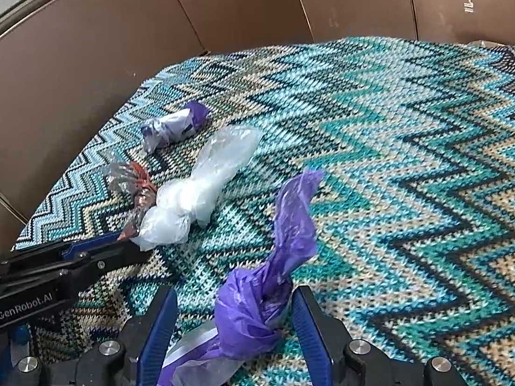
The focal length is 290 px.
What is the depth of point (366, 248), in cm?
14.0
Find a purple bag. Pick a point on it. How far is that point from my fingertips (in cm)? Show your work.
Where the fingertips would meet: pixel (236, 299), depth ≈ 12.9 cm
Purple bag: pixel (243, 330), depth ≈ 11.2 cm
Forward = object depth - fingertip depth = 11.2 - 12.9 = -1.7 cm
Right of the fingertips ≈ 0.2 cm
Down from the fingertips ≈ 0.9 cm
Total distance = √(forward² + right² + down²) = √((-1.7)² + 0.2² + 0.9²) = 1.9 cm
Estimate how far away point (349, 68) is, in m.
0.248
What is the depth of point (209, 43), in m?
0.641
